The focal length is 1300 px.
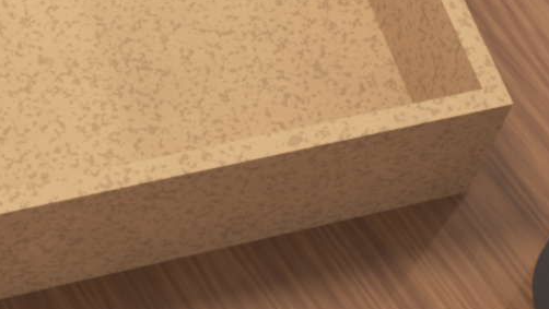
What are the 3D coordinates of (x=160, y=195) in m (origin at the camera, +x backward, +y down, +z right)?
(-0.509, 0.016, -0.045)

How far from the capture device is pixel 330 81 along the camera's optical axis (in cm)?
61.7

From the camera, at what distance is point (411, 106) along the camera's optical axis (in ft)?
1.732

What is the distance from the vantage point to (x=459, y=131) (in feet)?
1.777

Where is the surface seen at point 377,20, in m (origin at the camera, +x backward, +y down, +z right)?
(-0.638, -0.066, 0.051)

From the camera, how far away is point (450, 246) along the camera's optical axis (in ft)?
1.912

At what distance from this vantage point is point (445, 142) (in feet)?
1.793

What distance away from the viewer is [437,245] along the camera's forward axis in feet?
1.911

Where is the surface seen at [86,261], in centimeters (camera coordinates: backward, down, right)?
(-53.9, 4.5, -7.8)

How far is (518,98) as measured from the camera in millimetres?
628

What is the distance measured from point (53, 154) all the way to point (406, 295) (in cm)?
16.9

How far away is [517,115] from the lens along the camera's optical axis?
2.045 feet

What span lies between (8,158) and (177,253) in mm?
89

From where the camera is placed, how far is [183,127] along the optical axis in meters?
0.595
